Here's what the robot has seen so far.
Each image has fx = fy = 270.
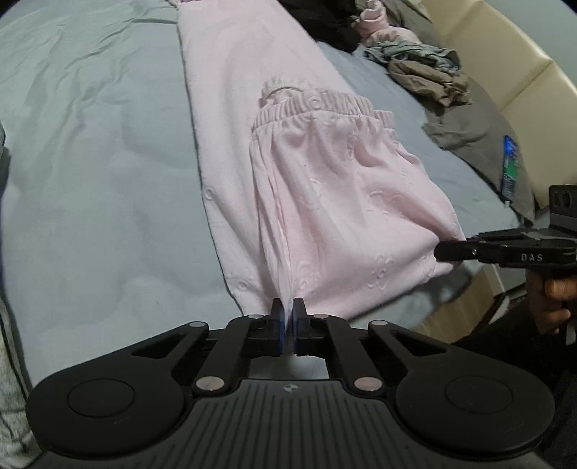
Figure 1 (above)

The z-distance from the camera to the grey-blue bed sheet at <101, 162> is 0.177 metres.
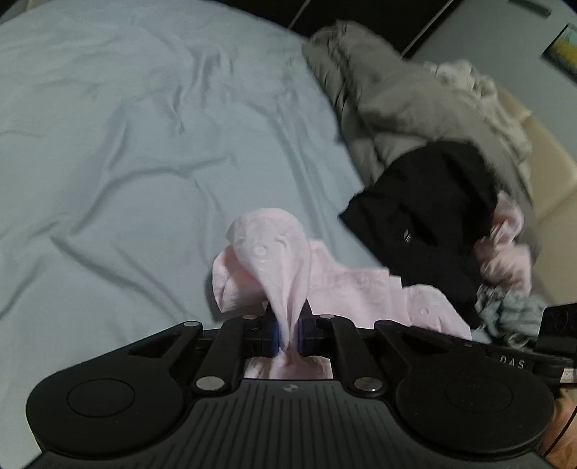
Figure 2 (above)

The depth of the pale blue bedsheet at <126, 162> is 0.188 metres.
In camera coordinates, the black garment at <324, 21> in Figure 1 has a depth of 0.445 metres.
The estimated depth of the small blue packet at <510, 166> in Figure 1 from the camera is 0.472 metres.
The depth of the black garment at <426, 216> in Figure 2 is 0.314 metres.
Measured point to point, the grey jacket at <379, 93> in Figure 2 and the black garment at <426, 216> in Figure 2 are 0.214 metres apart.
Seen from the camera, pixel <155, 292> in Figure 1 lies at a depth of 0.163 metres.
